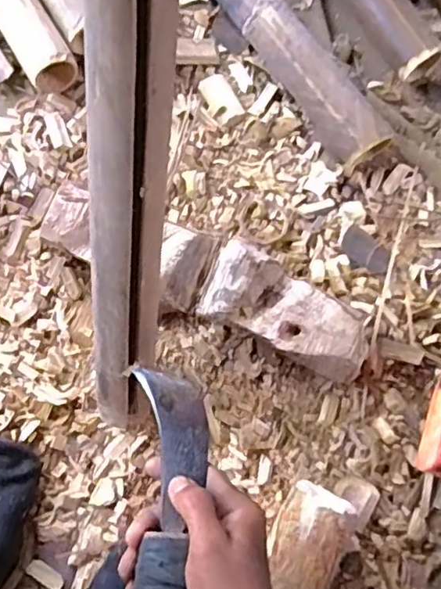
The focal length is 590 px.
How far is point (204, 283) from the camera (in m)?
0.55
